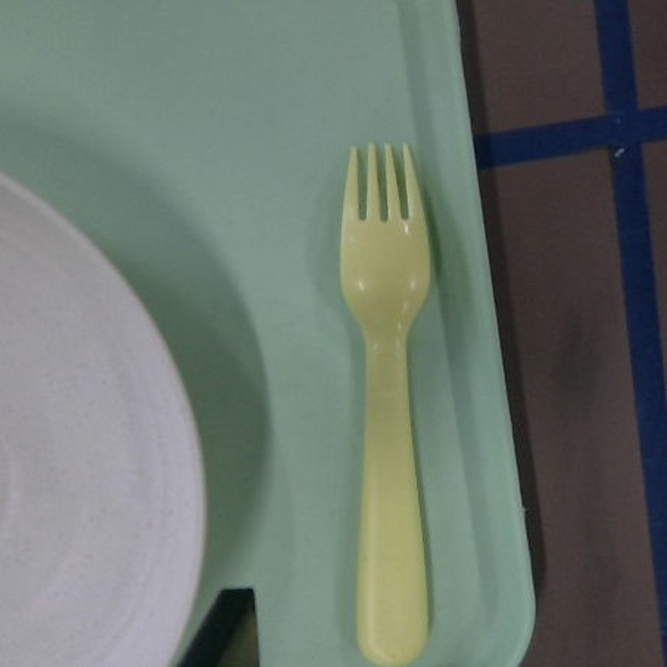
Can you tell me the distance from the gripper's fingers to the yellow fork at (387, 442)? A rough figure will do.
Something like 0.06 meters.

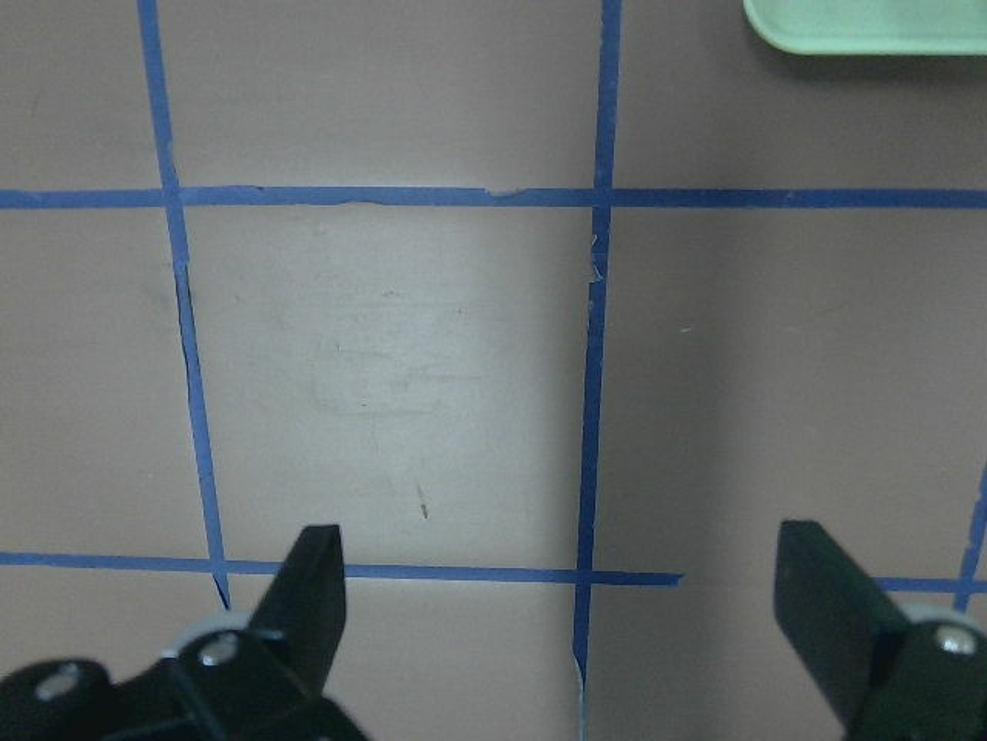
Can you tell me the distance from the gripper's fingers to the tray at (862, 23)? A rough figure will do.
Something like 0.34 meters.

